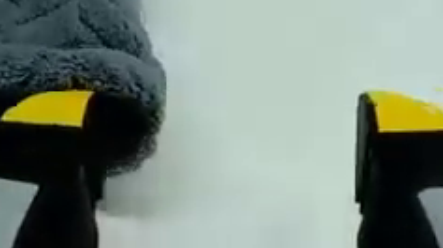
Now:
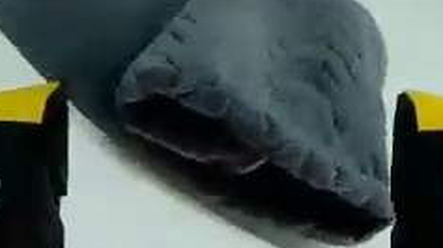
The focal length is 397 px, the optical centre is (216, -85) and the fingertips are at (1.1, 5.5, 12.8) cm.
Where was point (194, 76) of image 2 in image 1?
out of view
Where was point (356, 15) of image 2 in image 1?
out of view
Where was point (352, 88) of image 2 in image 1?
out of view
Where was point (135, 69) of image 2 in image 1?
out of view
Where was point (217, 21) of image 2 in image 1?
out of view
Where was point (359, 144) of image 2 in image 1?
[54, 9]
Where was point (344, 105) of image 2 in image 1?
out of view
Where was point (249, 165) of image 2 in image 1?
out of view
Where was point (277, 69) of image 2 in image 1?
out of view
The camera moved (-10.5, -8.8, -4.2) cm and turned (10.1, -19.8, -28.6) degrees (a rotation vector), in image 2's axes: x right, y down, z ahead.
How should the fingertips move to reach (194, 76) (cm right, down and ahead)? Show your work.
Match in image 1: out of view, so can't triangulate
Depth ≈ 16.9 cm
Right of the camera ≈ -1.0 cm
Down from the camera ≈ 7.3 cm
Offset = (right, down, depth) − fingertips = (-1.0, 7.3, 16.9) − (1.1, 5.5, 12.8) = (-2.1, 1.8, 4.1) cm
Would closing now pinch that exact spot? no
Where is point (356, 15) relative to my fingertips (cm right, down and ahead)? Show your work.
Match in image 1: out of view, so can't triangulate
Depth ≈ 26.3 cm
Right of the camera ≈ 9.9 cm
Down from the camera ≈ 7.1 cm
Offset = (right, down, depth) − fingertips = (9.9, 7.1, 26.3) − (1.1, 5.5, 12.8) = (8.8, 1.6, 13.5) cm
Would closing now pinch that exact spot? no
